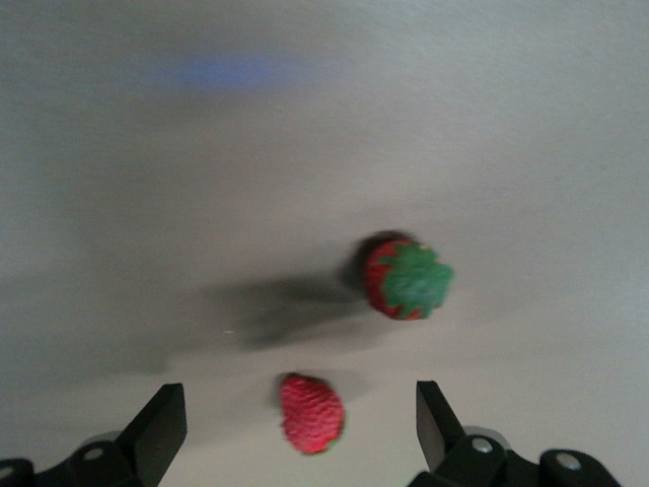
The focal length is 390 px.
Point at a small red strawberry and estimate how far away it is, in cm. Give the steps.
Pixel: (311, 406)
Endpoints: (309, 377), (317, 452)
Span in the image = √((317 - 309)² + (452 - 377)²) = 75 px
Real span ≈ 3.4 cm
Depth = focal length · real span / span in the image = 390 · 3.4 / 75 = 17.7 cm
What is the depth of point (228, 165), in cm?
13.0
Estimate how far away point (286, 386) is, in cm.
19.2
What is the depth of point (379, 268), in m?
0.143
